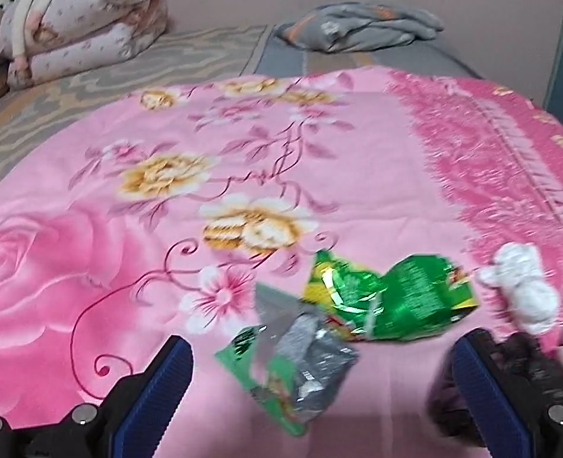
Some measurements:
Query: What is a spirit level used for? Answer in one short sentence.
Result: It is used to check whether a surface is perfectly horizontal or vertical.
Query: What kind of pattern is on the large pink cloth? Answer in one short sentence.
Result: It has a floral pattern with curling vines.
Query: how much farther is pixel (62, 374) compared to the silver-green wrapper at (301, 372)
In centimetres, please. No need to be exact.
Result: by 3 cm
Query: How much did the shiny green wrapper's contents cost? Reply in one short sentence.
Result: The photo doesn't show a price, so I can't tell.
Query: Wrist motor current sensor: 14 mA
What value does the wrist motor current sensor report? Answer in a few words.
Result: 14 mA
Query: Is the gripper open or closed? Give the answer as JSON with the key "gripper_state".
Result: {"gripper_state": "open"}
